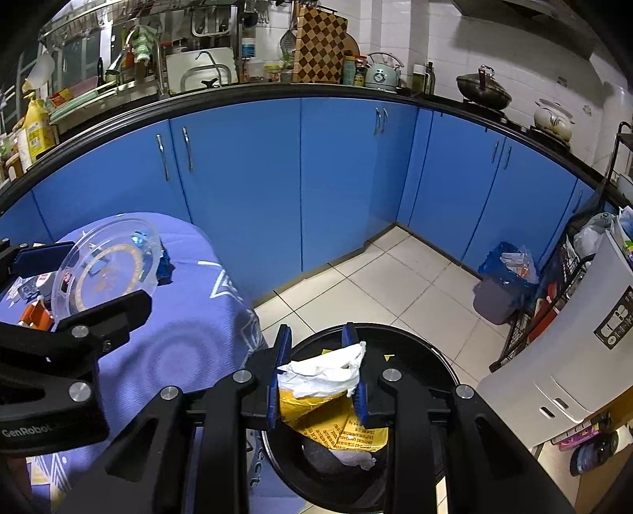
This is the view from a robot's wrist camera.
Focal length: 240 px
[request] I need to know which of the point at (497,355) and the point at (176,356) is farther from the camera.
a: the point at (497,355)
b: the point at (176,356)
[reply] a
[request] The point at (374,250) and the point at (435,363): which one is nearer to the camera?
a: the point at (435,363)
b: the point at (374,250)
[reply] a
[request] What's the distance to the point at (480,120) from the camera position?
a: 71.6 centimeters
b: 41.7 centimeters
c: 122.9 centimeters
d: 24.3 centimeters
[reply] a
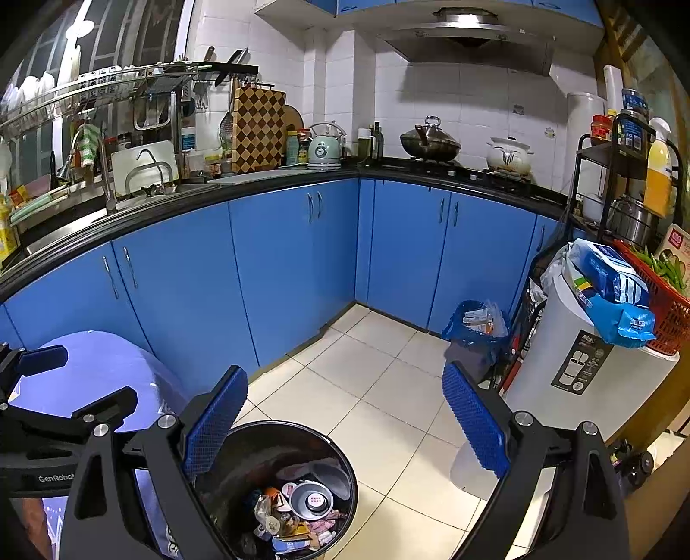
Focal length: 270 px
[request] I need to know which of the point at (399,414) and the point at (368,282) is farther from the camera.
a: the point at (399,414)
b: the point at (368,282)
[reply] b
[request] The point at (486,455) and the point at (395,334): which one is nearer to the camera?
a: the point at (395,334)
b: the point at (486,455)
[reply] b
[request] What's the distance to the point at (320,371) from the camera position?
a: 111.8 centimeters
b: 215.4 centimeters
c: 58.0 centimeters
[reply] a
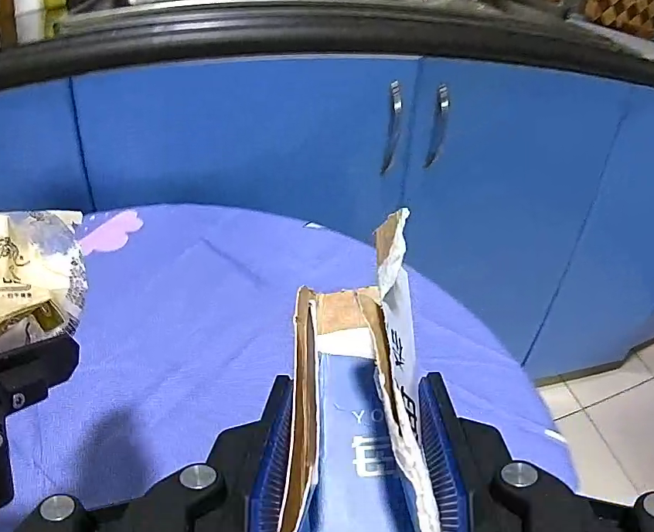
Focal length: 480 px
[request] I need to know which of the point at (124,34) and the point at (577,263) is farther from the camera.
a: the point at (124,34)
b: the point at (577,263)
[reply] b
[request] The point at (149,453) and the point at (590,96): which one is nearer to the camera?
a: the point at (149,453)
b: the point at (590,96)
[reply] a
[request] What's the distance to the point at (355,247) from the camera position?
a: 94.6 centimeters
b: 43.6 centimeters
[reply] b
